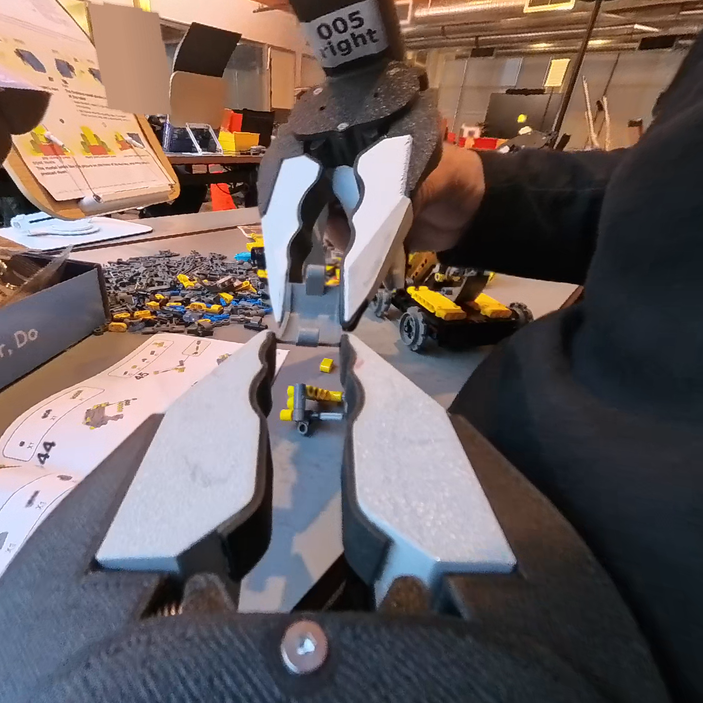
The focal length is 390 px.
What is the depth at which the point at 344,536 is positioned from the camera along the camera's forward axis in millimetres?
77

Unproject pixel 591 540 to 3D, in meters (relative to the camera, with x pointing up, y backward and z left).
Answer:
(-0.062, -0.134, -0.077)

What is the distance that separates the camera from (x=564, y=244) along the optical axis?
1.039 feet

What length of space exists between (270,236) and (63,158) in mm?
500

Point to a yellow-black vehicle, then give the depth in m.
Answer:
[459,316], 0.366 m

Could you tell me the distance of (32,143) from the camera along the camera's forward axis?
45.7 cm

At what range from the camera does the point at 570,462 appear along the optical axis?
0.15 m

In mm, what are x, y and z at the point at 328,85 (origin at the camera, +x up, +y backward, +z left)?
(151, -233, 15)

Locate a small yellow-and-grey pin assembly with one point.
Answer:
(310, 404)

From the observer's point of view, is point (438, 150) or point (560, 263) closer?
point (438, 150)

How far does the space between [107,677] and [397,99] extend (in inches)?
9.36

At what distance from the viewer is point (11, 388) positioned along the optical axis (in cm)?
25.1

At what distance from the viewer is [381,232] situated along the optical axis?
175 millimetres

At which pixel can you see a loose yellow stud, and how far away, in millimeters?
(326, 364), 322 millimeters

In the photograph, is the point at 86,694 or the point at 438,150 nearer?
the point at 86,694

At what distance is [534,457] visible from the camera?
169 mm

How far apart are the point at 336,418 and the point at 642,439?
0.15 m

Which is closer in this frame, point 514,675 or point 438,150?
point 514,675

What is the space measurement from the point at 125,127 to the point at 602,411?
777 millimetres

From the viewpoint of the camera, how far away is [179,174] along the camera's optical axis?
2070 millimetres
